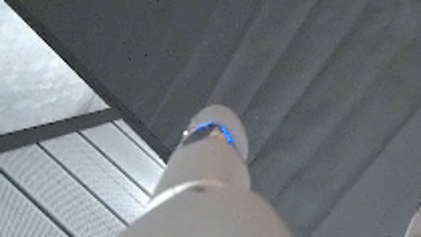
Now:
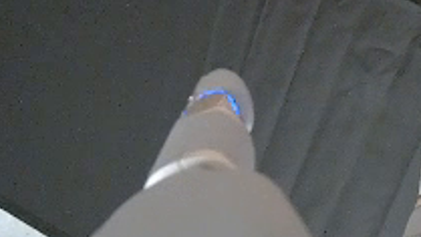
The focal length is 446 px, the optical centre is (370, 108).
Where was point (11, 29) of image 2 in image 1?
out of view
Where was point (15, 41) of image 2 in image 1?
out of view
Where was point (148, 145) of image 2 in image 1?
[175, 8]
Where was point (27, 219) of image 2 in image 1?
[50, 42]
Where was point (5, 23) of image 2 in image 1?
out of view
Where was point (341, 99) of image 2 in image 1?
[374, 16]
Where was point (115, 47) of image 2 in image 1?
out of view
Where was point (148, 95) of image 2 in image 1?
out of view
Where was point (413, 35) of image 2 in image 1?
out of view
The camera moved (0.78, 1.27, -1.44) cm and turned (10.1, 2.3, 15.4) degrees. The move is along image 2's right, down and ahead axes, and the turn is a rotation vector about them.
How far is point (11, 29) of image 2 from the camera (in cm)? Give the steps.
Same point in image 1: out of view, so can't triangulate
Depth ≈ 106.4 cm
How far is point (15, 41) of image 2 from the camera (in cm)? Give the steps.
Same point in image 1: out of view, so can't triangulate
Depth ≈ 106.5 cm
